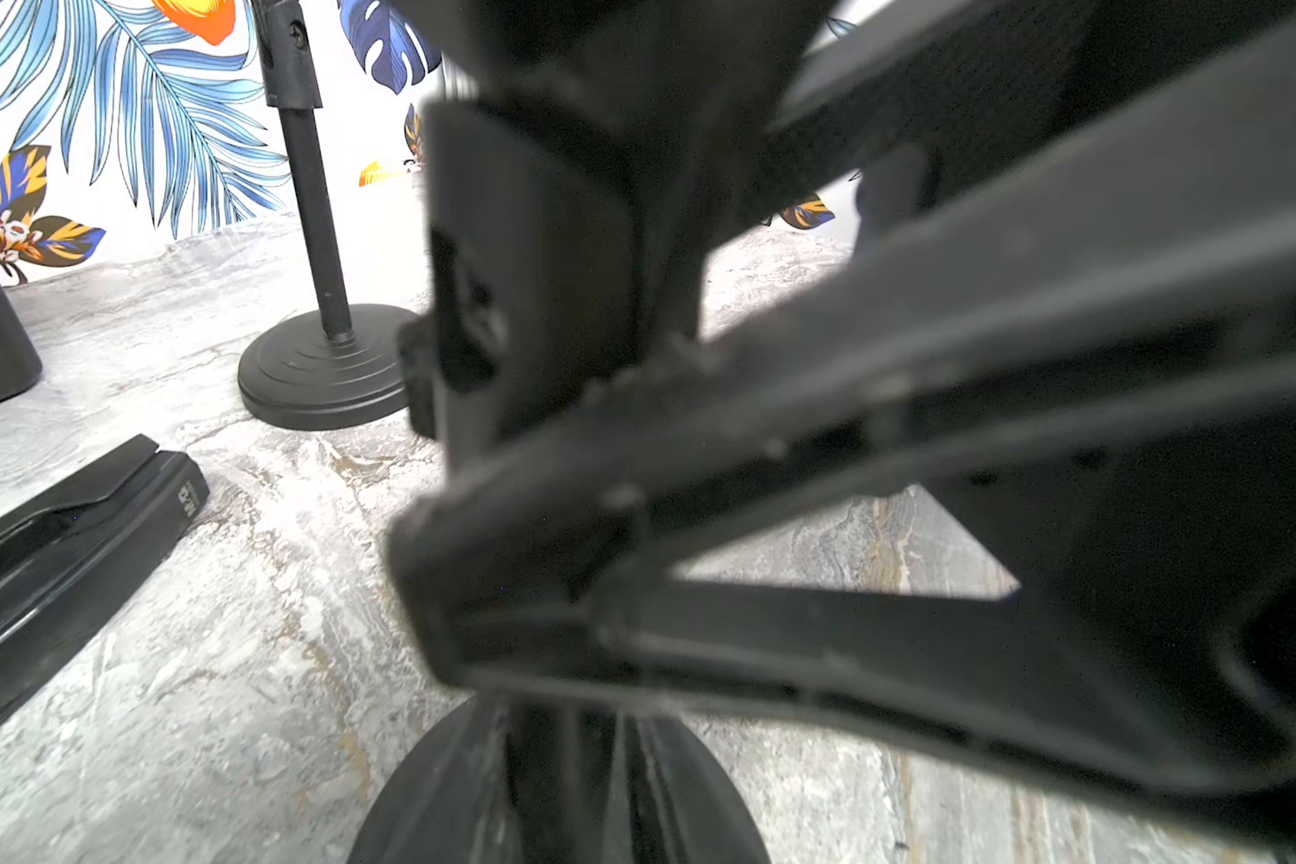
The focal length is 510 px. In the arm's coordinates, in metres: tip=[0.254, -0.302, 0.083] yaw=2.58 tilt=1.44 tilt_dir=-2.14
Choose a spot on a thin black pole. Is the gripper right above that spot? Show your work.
Thin black pole: at (299, 123)
Where the gripper would land: (567, 854)
Error right in the image ≈ -0.133 m
Error up in the image ≈ 0.225 m
Image right, in the arm's axes = (cos(yaw), sin(yaw)) = (cos(2.58), sin(2.58)) = (-0.846, 0.533)
Image up, in the arm's axes = (-sin(yaw), cos(yaw)) = (-0.533, -0.846)
Move = error right × image right + error up × image up = -0.133 × (-0.846, 0.533) + 0.225 × (-0.533, -0.846) = (-0.007, -0.261) m
New position = tip + move = (0.254, -0.302) + (-0.007, -0.261) = (0.247, -0.563) m
Length of the move = √((-0.007)² + (-0.261)²) = 0.261 m
Lined up (within 0.02 m)? 0.261 ≥ 0.02, so no
